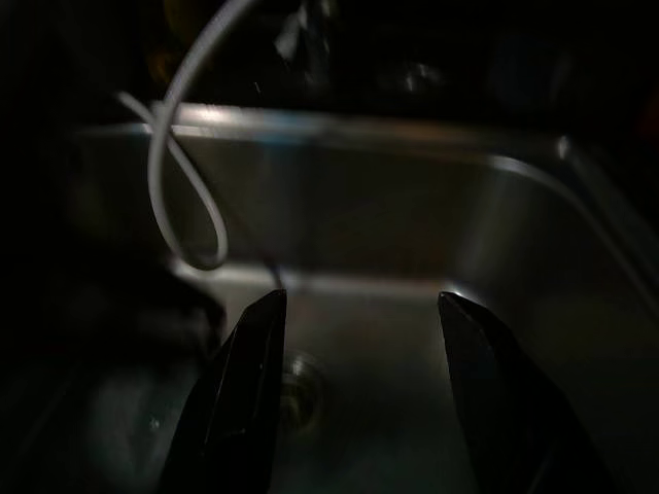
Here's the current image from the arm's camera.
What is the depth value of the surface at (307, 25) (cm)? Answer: 38.4 cm
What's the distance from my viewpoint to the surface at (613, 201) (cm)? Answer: 32.8 cm
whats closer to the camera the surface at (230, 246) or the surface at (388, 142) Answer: The surface at (388, 142)
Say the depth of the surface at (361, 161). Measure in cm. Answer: 41.0 cm
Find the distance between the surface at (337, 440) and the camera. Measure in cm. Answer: 39.0 cm
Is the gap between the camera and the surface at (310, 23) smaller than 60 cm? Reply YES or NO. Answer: YES
